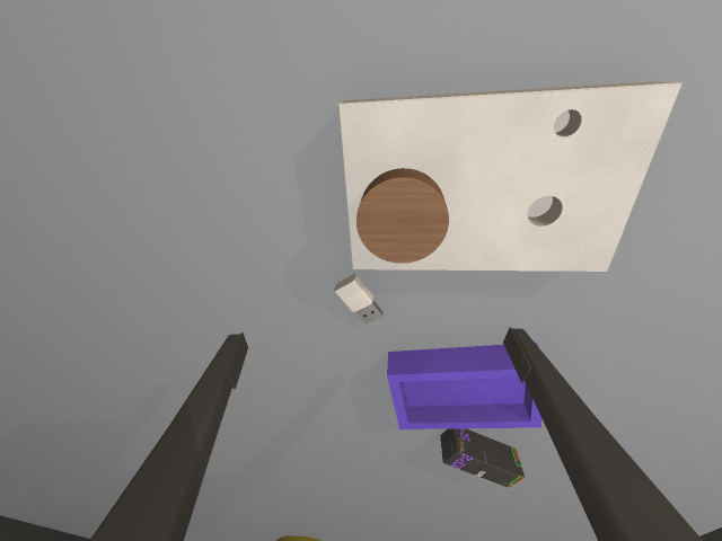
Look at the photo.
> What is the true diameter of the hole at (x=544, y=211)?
1.3 centimetres
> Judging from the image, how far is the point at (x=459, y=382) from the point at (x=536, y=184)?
13.4 centimetres
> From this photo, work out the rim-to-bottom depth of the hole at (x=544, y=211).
1.0 centimetres
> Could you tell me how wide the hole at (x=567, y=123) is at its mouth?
0.9 centimetres
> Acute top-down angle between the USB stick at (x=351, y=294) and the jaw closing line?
55°
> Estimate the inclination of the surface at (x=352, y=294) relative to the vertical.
90°
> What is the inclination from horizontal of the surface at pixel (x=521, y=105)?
0°
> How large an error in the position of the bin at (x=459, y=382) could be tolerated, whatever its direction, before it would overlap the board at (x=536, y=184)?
6.0 centimetres
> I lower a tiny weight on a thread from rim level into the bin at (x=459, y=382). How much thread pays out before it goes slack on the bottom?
1.3 centimetres
